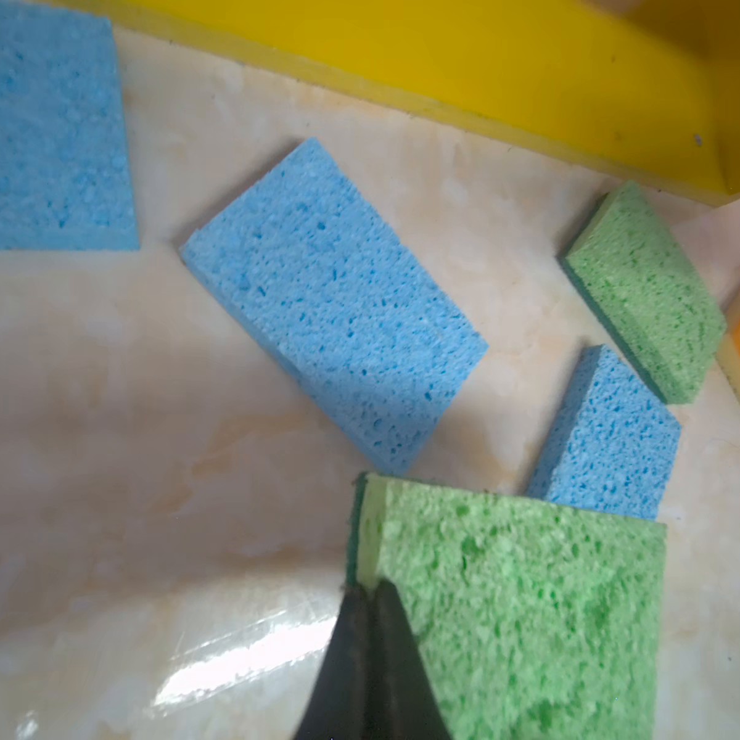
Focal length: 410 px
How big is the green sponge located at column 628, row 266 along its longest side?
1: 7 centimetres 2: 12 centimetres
2

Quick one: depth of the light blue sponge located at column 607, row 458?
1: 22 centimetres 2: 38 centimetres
1

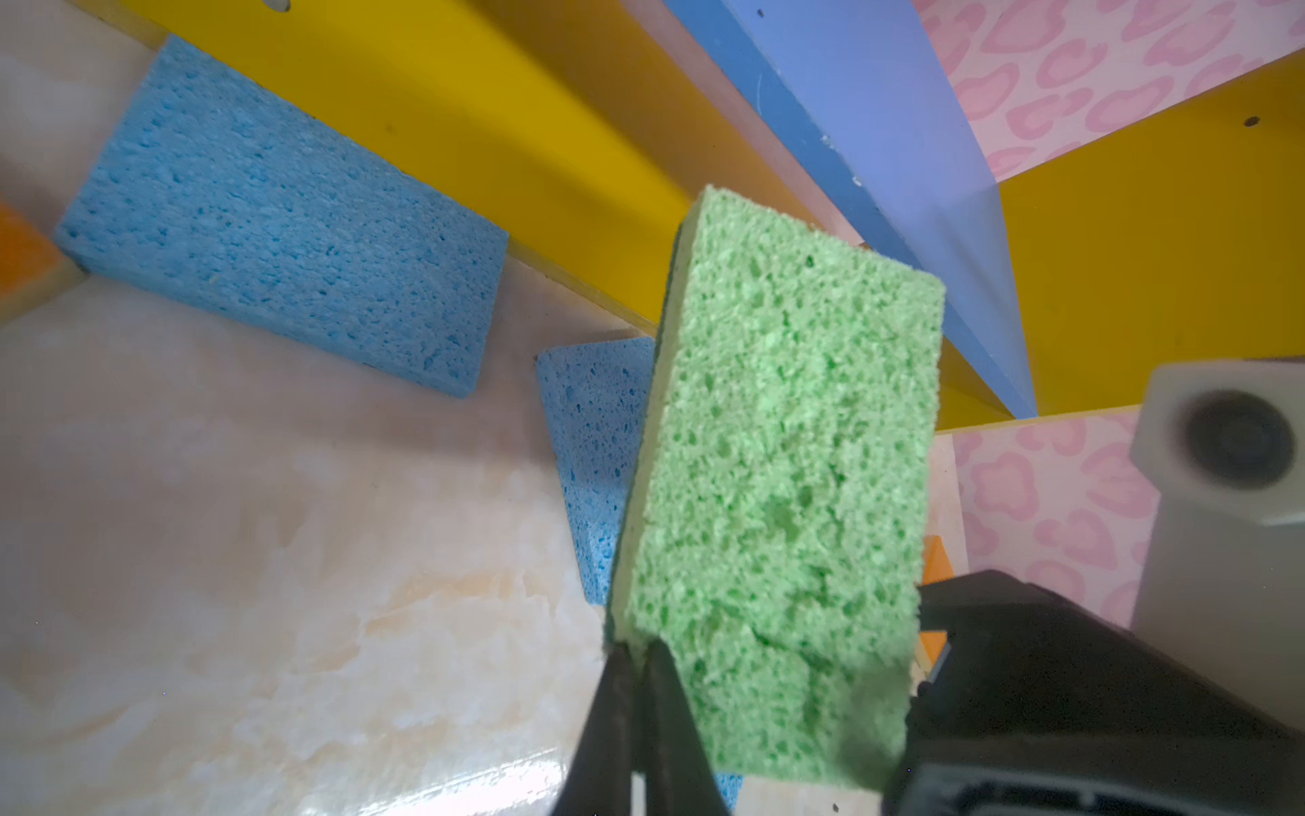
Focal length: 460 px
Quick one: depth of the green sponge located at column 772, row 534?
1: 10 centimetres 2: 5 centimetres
1

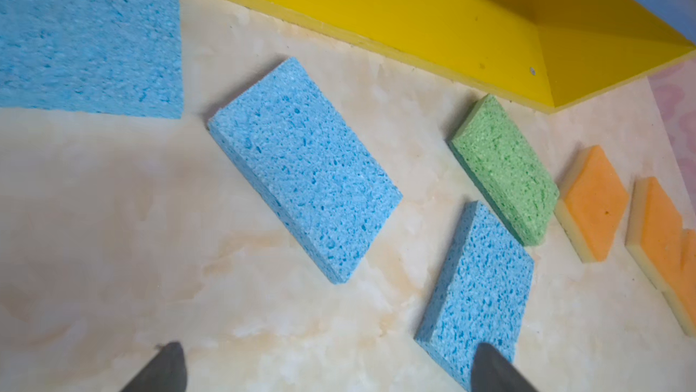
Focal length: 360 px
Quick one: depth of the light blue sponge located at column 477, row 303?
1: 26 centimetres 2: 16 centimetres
1

